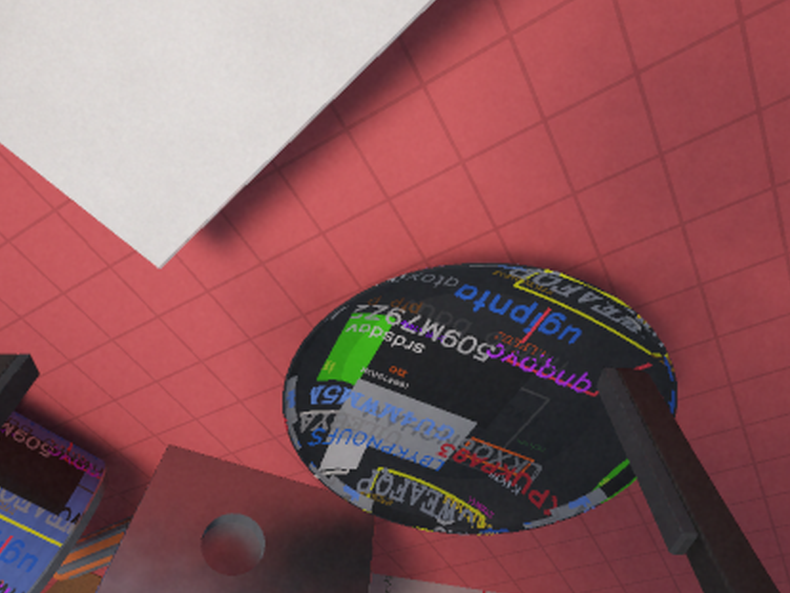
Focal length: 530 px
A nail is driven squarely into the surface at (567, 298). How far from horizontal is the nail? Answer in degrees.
59 degrees.

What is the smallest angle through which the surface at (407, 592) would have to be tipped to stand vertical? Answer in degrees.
0 degrees.

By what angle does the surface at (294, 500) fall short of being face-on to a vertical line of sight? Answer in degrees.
90 degrees.

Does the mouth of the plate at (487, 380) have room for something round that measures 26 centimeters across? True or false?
False.

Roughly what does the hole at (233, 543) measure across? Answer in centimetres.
3 centimeters.

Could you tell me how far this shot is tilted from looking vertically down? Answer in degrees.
35 degrees.

